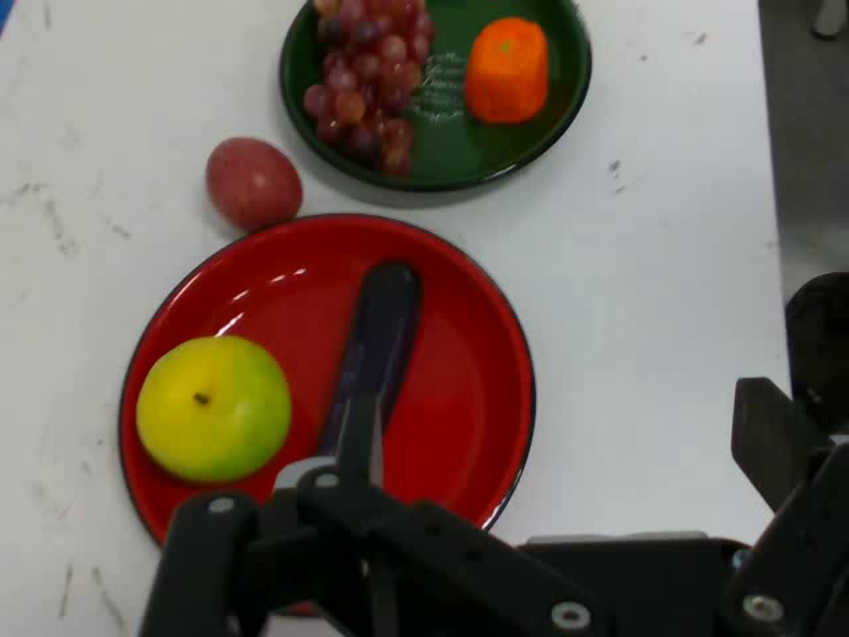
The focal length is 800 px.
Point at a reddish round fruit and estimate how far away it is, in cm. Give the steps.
Pixel: (255, 186)
Opposite edges: (240, 138), (266, 226)
Size in the image = √((266 − 240)² + (226 − 138)²) = 92 px
Actual size ≈ 5.9 cm
Depth = focal length × actual size ÷ size in the image = 800 × 5.9 ÷ 92 = 51.3 cm
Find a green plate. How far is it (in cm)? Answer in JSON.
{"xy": [460, 151], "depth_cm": 57.0}
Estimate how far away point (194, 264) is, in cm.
54.1
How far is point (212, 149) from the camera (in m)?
0.579
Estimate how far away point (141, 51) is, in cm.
61.8
